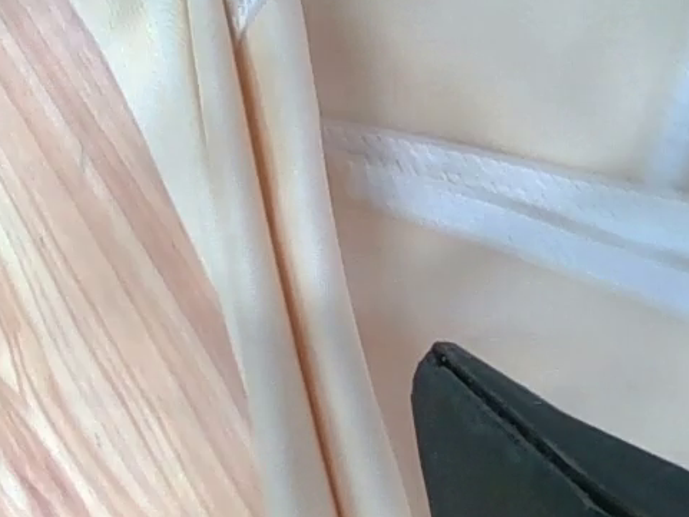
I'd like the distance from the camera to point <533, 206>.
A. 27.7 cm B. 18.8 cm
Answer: B. 18.8 cm
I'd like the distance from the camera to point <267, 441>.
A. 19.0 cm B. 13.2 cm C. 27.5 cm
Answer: A. 19.0 cm
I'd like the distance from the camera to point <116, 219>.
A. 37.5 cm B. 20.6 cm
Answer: B. 20.6 cm
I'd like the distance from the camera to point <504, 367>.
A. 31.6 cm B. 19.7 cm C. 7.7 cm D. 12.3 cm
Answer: B. 19.7 cm
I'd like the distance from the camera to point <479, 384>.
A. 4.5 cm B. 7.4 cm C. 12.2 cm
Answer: C. 12.2 cm
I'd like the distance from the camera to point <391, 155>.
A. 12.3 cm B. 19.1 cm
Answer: B. 19.1 cm
